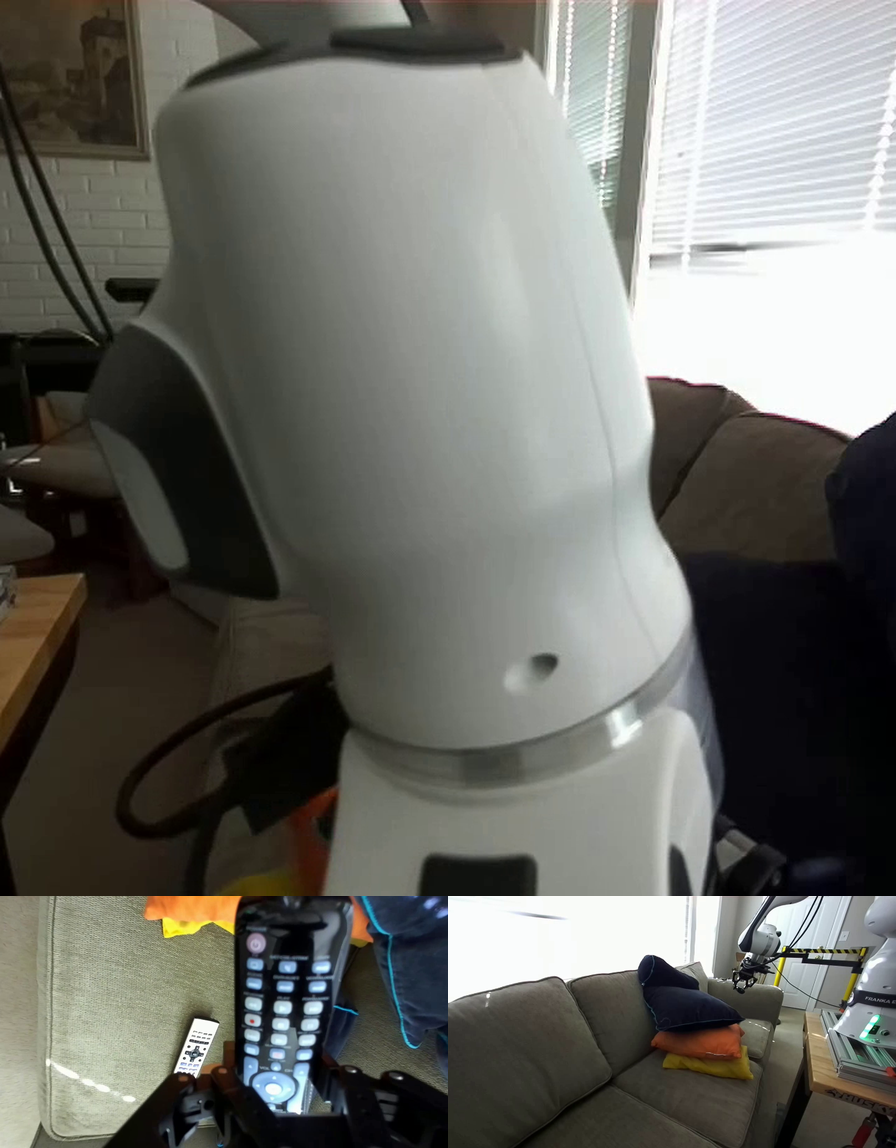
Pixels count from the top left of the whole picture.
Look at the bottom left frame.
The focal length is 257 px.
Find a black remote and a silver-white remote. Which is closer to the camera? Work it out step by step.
Black remote: pixel (285, 986), depth ≈ 11.9 cm
Silver-white remote: pixel (197, 1046), depth ≈ 49.7 cm
Compare the depths: 11.9 < 49.7
Closer: black remote
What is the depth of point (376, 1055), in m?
0.46
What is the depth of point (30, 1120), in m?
0.99
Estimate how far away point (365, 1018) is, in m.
0.48
